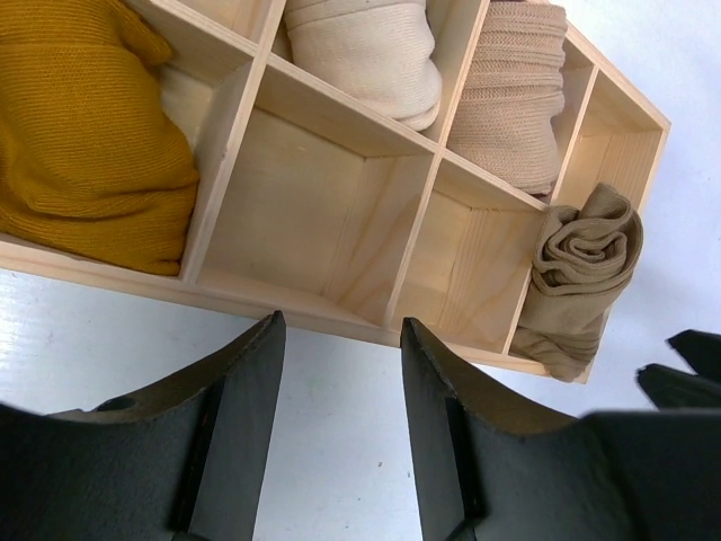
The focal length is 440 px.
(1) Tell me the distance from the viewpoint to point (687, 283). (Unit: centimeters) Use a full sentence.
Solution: From the lens, point (687, 283) is about 40.7 centimeters away.
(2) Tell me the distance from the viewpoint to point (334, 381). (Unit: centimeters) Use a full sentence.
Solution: From the lens, point (334, 381) is about 23.0 centimeters away.
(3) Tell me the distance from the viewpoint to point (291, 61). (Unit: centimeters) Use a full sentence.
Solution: From the lens, point (291, 61) is about 17.8 centimeters away.
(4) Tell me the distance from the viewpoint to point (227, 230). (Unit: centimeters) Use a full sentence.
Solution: From the lens, point (227, 230) is about 18.6 centimeters away.
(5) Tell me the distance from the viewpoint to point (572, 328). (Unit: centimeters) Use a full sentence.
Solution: From the lens, point (572, 328) is about 21.8 centimeters away.
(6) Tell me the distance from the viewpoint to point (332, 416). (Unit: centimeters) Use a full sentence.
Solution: From the lens, point (332, 416) is about 23.4 centimeters away.
